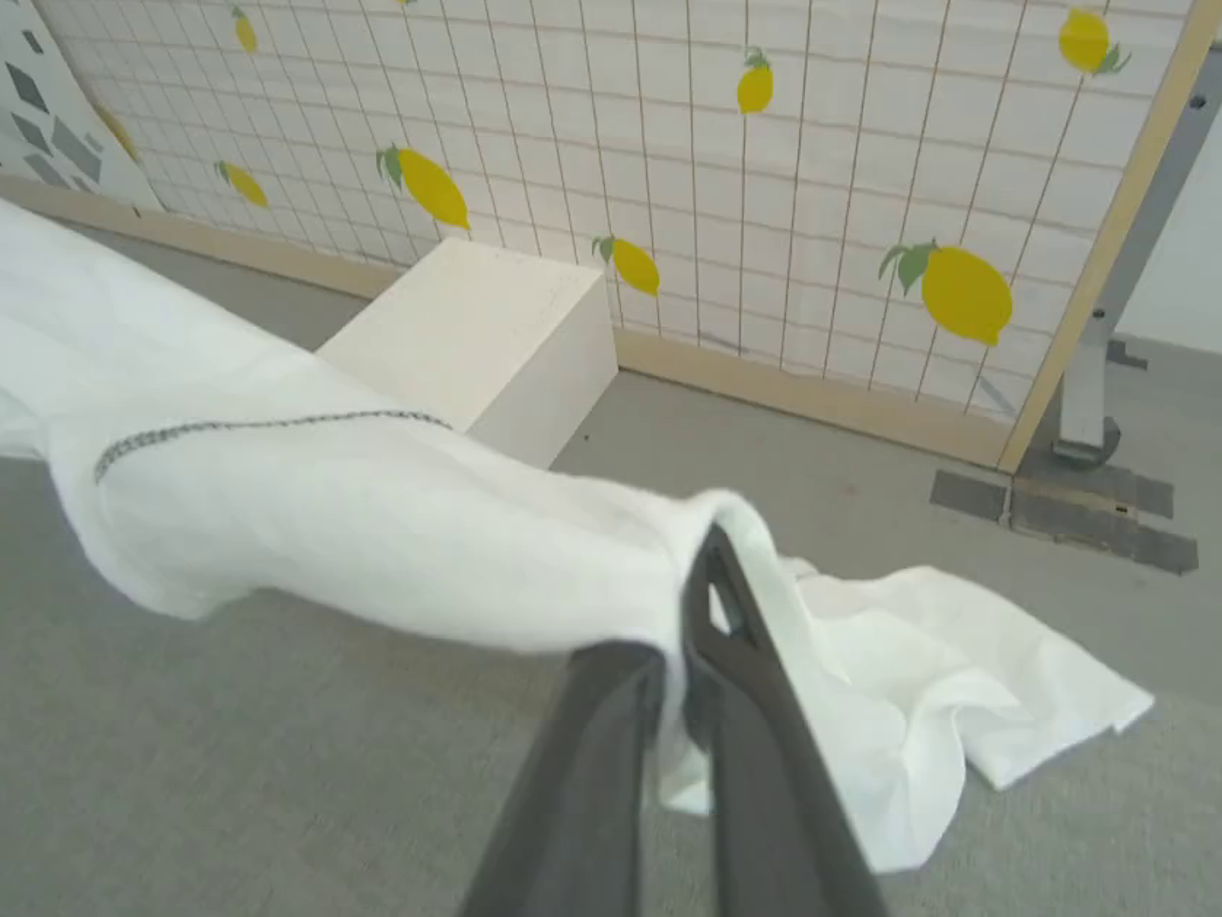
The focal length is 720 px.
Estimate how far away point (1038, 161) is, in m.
0.54
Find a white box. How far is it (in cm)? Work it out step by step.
Pixel: (474, 331)
Edge pixels: (394, 283), (605, 388)
Size in pixels = sqrt((605 - 394)^2 + (388 - 283)^2) = 236 px
Actual size: about 27.0 cm
Depth = focal length * actual size / size in pixels = 720 * 27.0 / 236 = 82.4 cm
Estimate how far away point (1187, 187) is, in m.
0.65
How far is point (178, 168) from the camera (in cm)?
101.3
